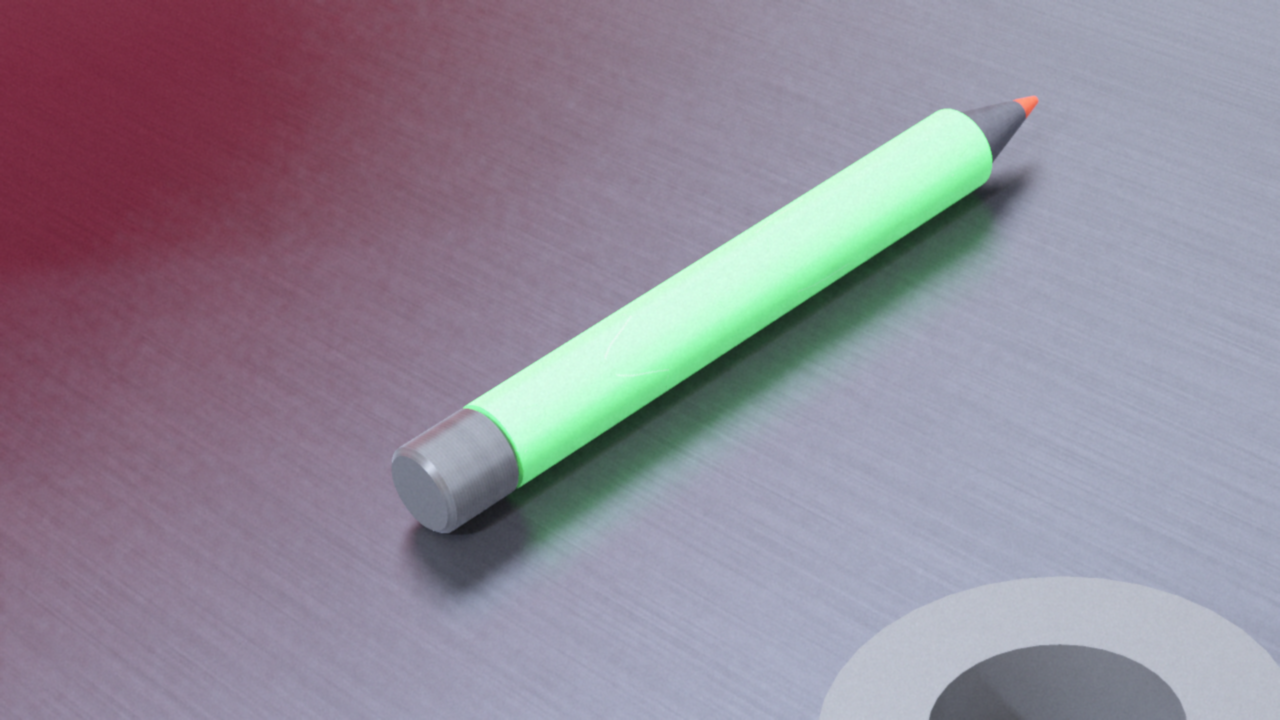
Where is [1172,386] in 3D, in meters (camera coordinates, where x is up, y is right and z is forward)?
(-0.004, 0.083, 0.430)

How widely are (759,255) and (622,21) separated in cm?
12.1

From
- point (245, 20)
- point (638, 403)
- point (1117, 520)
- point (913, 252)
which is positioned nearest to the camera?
point (1117, 520)

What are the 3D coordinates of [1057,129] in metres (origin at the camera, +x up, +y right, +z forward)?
(0.042, 0.076, 0.500)

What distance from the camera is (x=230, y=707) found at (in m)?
0.394

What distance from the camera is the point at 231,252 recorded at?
50.0cm

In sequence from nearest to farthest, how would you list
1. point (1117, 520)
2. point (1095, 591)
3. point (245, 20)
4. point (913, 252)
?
point (1095, 591) → point (1117, 520) → point (913, 252) → point (245, 20)

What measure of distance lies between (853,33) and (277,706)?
0.208 meters

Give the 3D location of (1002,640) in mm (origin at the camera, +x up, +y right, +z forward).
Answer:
(-36, 47, 356)

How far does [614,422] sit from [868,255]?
59 mm

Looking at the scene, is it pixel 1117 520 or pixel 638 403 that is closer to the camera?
pixel 1117 520

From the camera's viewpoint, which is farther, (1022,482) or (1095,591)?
(1022,482)

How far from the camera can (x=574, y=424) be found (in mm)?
427

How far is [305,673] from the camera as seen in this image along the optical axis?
1.306 feet

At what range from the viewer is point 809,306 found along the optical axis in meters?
0.462

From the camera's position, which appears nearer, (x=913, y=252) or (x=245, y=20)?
(x=913, y=252)

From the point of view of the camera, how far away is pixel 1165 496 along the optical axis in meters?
0.408

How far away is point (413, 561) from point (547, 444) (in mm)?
27

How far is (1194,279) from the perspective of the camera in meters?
0.454

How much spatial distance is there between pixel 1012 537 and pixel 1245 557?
3.4 cm

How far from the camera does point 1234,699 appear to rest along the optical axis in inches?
13.45

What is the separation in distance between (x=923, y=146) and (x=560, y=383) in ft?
0.282

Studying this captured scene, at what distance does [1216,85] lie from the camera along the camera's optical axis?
0.506 m
